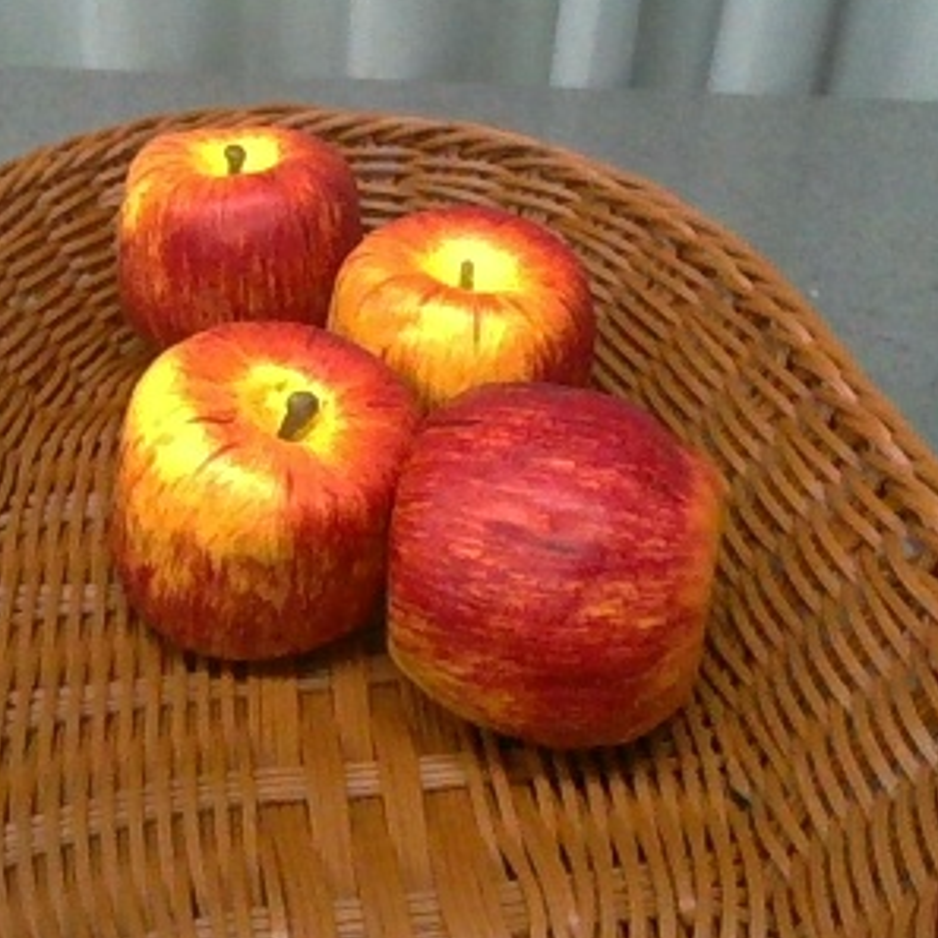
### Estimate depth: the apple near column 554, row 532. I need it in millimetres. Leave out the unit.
225

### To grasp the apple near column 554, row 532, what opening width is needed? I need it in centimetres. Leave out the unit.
6.0

